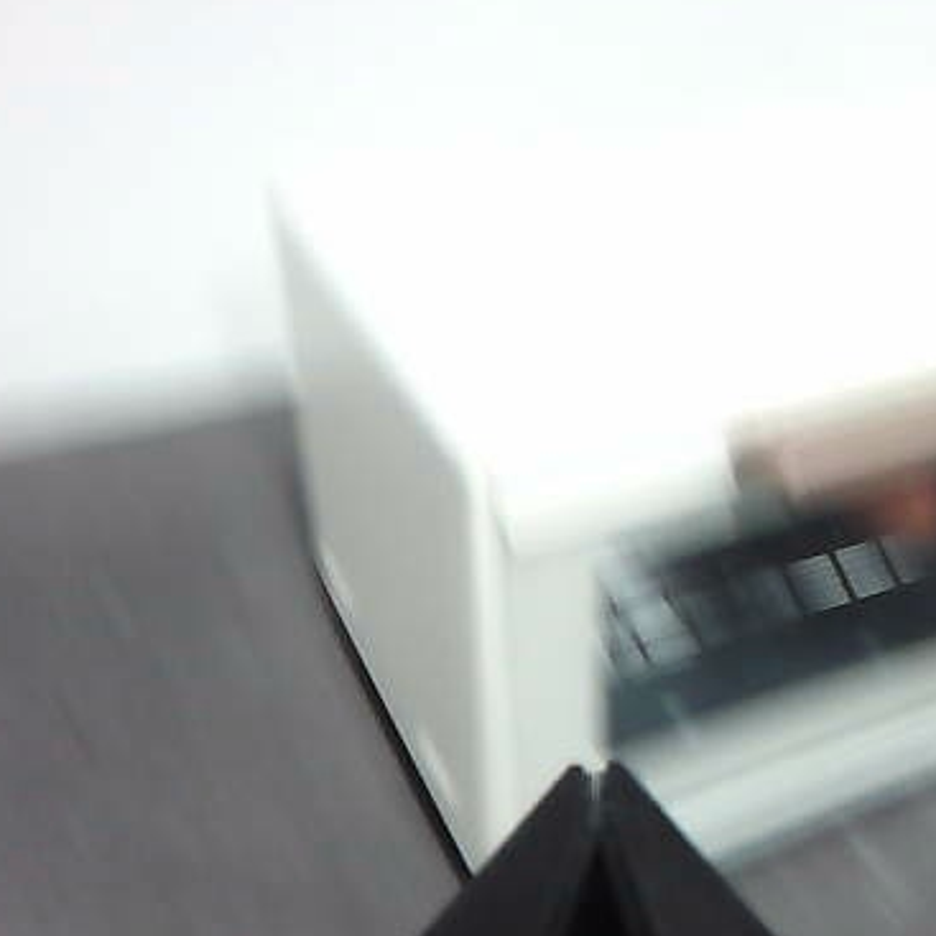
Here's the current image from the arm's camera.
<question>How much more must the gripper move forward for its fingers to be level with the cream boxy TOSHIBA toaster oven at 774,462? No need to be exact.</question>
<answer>About 8 inches</answer>
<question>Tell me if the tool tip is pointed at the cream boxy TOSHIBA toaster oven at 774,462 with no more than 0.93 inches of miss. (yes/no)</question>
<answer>No</answer>
